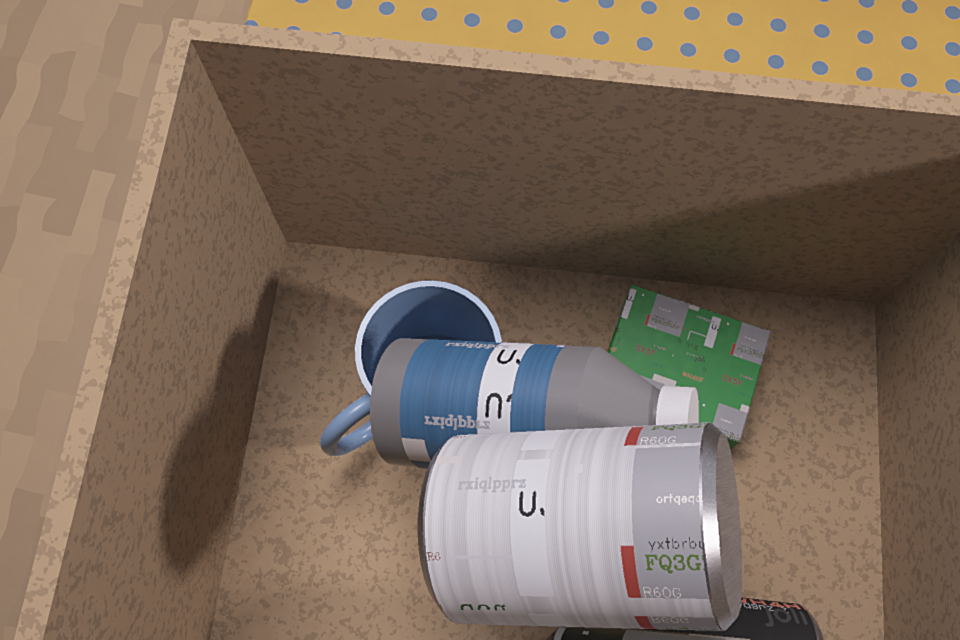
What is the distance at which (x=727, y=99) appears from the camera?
15.72 inches

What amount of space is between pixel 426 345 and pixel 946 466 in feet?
0.905

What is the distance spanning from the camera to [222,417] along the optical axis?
50.7 cm

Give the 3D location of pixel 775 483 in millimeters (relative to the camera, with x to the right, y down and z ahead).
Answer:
(177, 98, 559)

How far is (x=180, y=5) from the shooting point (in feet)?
4.904

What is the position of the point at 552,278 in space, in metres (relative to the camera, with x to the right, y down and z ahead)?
(0.047, -0.027, 0.600)

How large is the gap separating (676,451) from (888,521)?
11.15 inches

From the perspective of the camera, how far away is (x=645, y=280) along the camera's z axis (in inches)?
23.61

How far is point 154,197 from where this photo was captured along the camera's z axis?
380mm

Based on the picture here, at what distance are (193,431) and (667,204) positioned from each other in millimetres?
271

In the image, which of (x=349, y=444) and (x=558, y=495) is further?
(x=349, y=444)

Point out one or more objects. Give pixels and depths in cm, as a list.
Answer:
- box (692, 354): 55.4 cm
- can (584, 528): 32.2 cm

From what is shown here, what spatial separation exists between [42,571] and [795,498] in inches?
16.17

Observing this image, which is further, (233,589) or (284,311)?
(284,311)

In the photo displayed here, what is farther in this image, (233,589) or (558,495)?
(233,589)

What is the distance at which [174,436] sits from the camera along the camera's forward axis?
1.424ft

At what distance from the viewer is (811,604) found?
537 millimetres

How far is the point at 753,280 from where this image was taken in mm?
583
